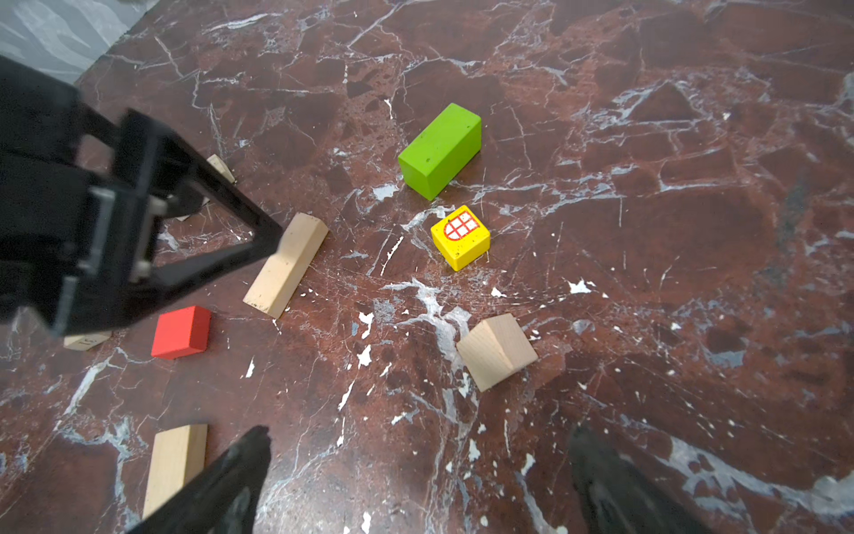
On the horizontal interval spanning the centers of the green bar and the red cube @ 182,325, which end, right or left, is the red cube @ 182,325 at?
Left
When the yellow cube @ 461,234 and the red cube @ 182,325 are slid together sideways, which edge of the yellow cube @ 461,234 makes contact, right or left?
Left
